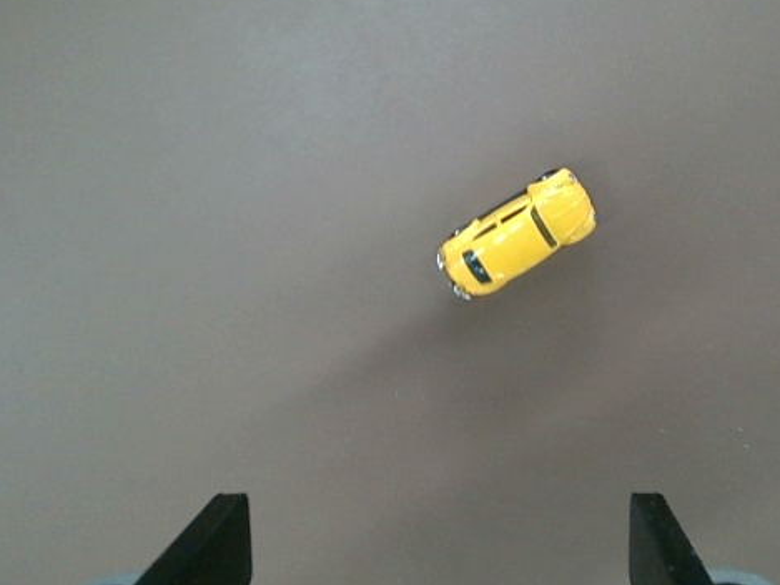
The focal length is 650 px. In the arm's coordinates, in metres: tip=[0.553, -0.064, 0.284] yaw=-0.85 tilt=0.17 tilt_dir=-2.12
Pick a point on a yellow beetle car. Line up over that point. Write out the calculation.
Yellow beetle car: at (549, 216)
Spot straight below the gripper: (444, 250)
Offset right in the picture ≈ 0.069 m
Offset up in the picture ≈ 0.023 m
Picture right, in the arm's axes = (cos(yaw), sin(yaw)) = (cos(-0.85), sin(-0.85)) = (0.660, -0.751)
Picture up, in the arm's axes = (-sin(yaw), cos(yaw)) = (0.751, 0.660)
Move = offset right × picture right + offset up × picture up = 0.069 × (0.660, -0.751) + 0.023 × (0.751, 0.660) = (0.063, -0.037) m
New position = tip + move = (0.553, -0.064) + (0.063, -0.037) = (0.616, -0.101) m
Length of the move = √(0.063² + (-0.037)²) = 0.073 m
Lined up already (within 0.02 m)? 0.073 ≥ 0.02, so no
